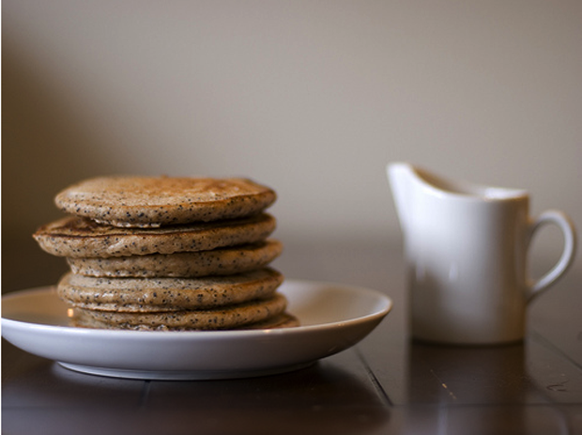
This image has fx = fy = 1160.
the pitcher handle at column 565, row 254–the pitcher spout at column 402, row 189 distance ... 0.099 m
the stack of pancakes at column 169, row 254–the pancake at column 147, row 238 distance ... 0.014 m
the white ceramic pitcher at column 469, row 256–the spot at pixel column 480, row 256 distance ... 0.006 m
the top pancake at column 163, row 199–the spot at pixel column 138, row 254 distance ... 0.029 m
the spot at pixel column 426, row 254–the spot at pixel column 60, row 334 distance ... 0.225 m
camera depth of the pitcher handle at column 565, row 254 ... 0.653 m
